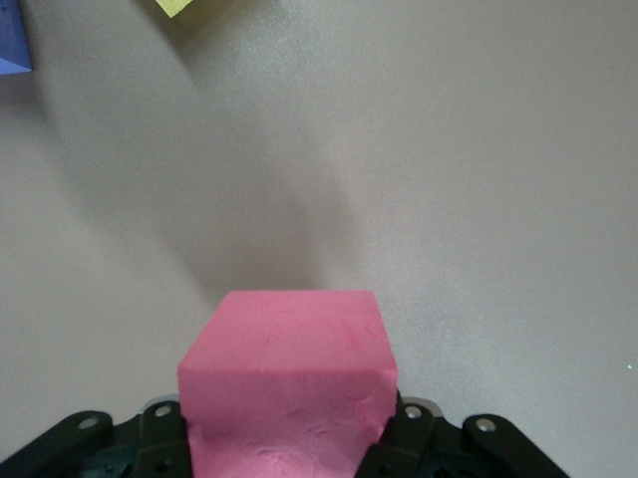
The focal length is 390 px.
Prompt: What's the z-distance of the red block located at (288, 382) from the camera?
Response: 104 millimeters

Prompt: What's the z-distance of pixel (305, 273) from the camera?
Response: 224 millimeters

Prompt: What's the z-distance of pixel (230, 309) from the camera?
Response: 144 millimeters

